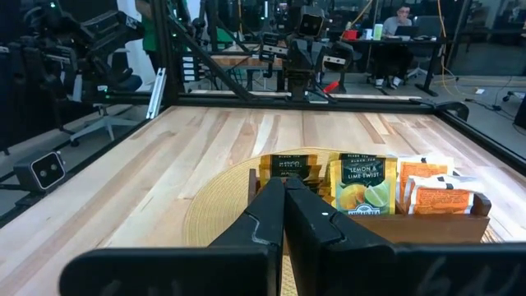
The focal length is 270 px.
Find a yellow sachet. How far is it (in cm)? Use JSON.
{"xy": [362, 177], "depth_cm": 26.5}
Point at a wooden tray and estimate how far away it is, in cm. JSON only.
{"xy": [404, 228], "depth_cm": 27.0}
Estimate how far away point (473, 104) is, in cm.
347.7
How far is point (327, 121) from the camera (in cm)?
66.2
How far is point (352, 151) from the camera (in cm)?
50.8
